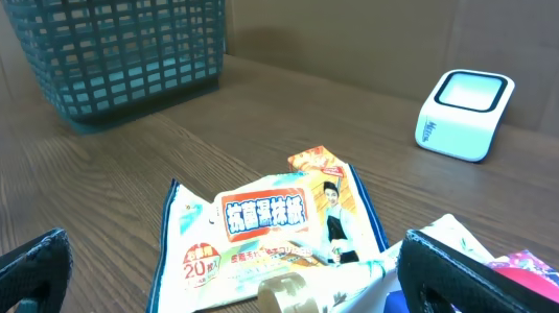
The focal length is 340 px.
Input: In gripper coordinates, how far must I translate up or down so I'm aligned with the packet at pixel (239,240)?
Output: Shift 15.0 cm down.
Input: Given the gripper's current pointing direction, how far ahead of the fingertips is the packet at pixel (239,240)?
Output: Something like 16.1 cm.
